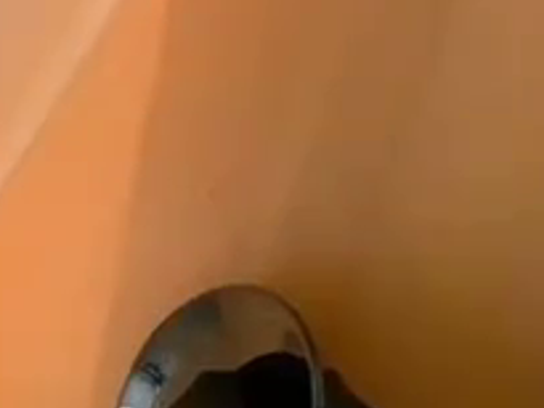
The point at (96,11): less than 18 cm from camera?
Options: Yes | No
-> Yes
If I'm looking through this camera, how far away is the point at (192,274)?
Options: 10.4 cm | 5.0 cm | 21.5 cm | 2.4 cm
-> 10.4 cm
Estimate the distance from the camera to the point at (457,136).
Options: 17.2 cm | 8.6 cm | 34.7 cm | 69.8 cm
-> 8.6 cm
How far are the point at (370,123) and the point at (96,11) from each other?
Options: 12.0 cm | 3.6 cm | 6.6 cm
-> 3.6 cm
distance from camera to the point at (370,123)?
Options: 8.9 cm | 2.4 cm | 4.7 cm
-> 8.9 cm
